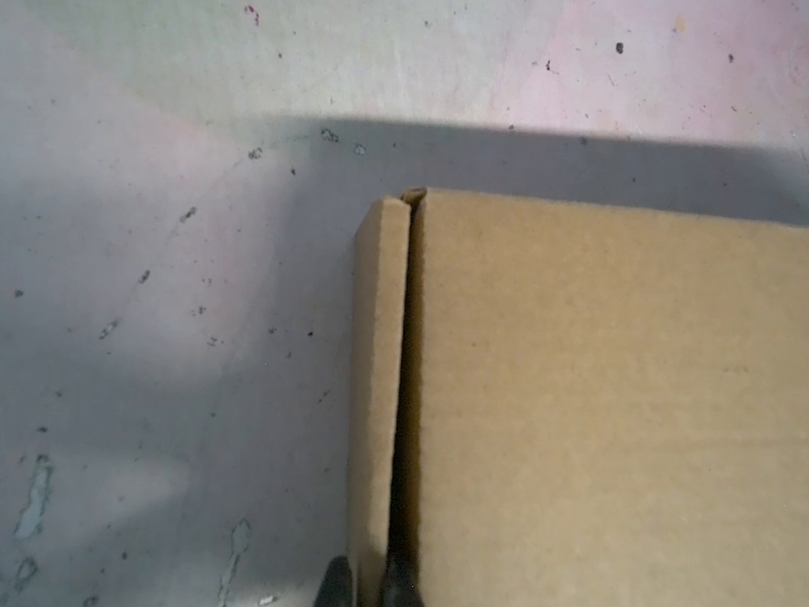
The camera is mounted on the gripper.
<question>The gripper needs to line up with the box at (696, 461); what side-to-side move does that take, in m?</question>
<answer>Right: 0.080 meters</answer>
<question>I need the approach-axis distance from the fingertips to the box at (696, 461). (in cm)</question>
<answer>Roughly 2.1 centimeters</answer>
